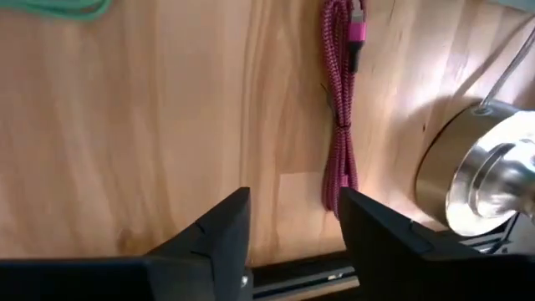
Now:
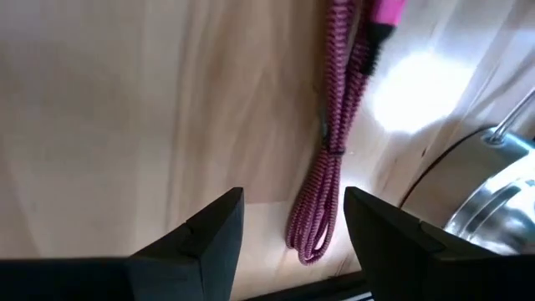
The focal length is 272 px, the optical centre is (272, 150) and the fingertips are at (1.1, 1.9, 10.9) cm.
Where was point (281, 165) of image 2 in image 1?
[310, 142]
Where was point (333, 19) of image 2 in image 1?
[325, 40]
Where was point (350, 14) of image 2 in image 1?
[336, 34]
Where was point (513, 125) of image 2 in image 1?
[496, 96]
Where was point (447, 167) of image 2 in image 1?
[447, 138]
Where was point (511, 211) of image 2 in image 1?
[508, 164]
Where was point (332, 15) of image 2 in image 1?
[324, 37]
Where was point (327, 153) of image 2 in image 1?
[339, 128]
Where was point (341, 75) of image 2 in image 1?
[336, 75]
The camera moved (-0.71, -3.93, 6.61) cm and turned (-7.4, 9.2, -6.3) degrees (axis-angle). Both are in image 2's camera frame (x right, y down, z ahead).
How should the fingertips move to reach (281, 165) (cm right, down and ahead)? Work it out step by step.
Match in image 1: (310, 142)
Lens distortion: small
Corrected for the turn = (310, 142) rotated by (7.4, -9.2, 6.3) degrees = (269, 109)
Parallax in y = 109 - 165 = -56 px
Pixels from centre = 109 - 150 = -41 px
Depth = (focal length × move down - pixels from centre × move ahead) / parallax = (272 × (-3.93) - (-41) × 6.61) / (-56) = (-1068.96 - (-271.01)) / (-56) = -797.95 / (-56) = 14.2 cm
Right of the camera = (x - centre x) × depth / focal length = (281 - 272) × 14.2 / 272 = 0.5 cm
Down from the camera = (y - centre y) × depth / focal length = (165 - 150) × 14.2 / 272 = 0.8 cm
From the fingertips = (right, down, depth) - fingertips = (0.5, 0.8, 14.2) - (1.1, 1.9, 10.9) = (-0.6, -1.1, 3.3) cm
Would closing now pinch that exact spot? no
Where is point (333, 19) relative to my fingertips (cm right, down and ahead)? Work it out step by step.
Match in image 1: (325, 40)
Lens distortion: small
Corrected for the turn = (325, 40) rotated by (7.4, -9.2, 6.3) degrees = (297, 4)
Parallax in x = 297 - 333 = -36 px
Pixels from centre = 297 - 272 = 25 px
Depth = (focal length × move right - pixels from centre × move ahead) / parallax = (272 × (-0.71) - 25 × 6.61) / (-36) = (-193.12 - 165.25) / (-36) = -358.37 / (-36) = 10.0 cm
Right of the camera = (x - centre x) × depth / focal length = (333 - 272) × 10.0 / 272 = 2.2 cm
Down from the camera = (y - centre y) × depth / focal length = (19 - 150) × 10.0 / 272 = -4.8 cm
From the fingertips = (right, down, depth) - fingertips = (2.2, -4.8, 10.0) - (1.1, 1.9, 10.9) = (1.1, -6.7, -0.9) cm
Would closing now pinch that exact spot? no
